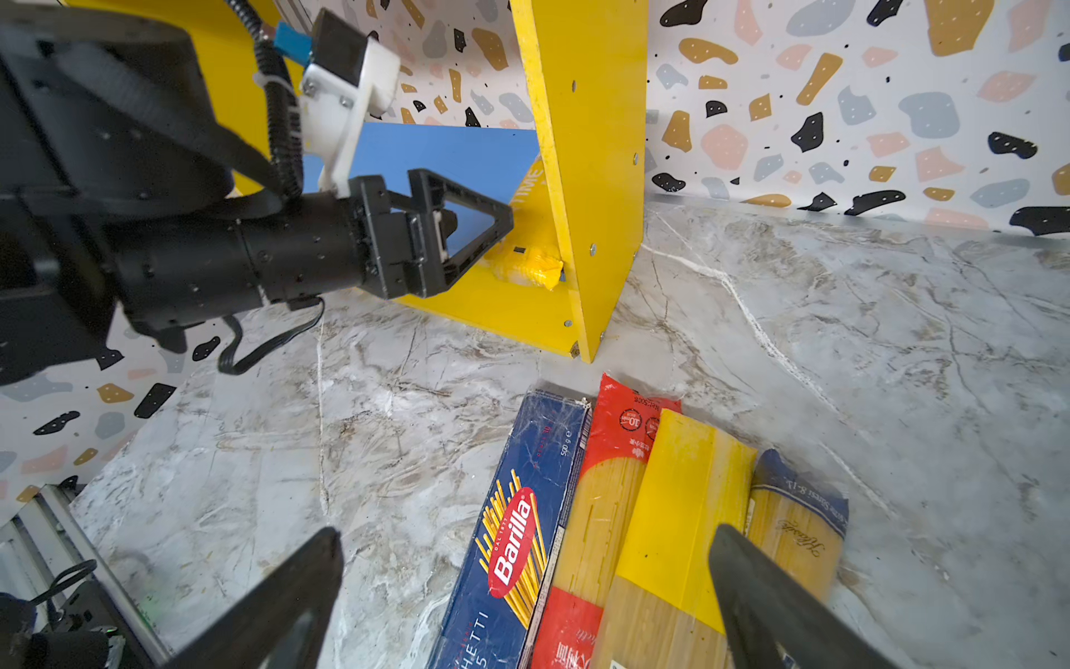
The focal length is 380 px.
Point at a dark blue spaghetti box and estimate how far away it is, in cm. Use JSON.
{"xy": [507, 567], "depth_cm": 31.6}
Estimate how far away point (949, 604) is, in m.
0.27
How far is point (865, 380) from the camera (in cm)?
35.9
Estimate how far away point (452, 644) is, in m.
0.29
